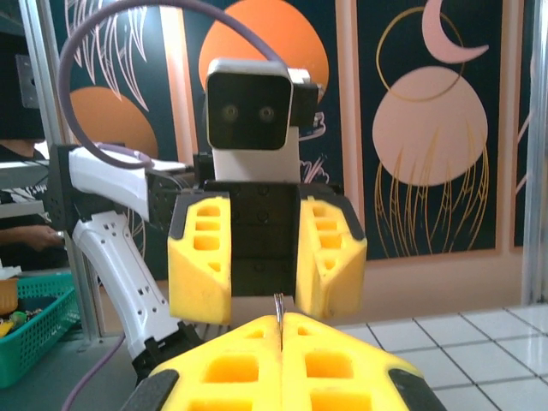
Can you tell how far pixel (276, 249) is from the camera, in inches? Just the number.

7.8

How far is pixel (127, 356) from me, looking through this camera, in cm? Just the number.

65.9

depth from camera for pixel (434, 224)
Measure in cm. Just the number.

76.9

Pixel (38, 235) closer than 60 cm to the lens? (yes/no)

No.

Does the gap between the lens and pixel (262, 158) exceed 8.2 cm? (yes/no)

Yes.

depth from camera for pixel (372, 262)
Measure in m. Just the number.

0.775

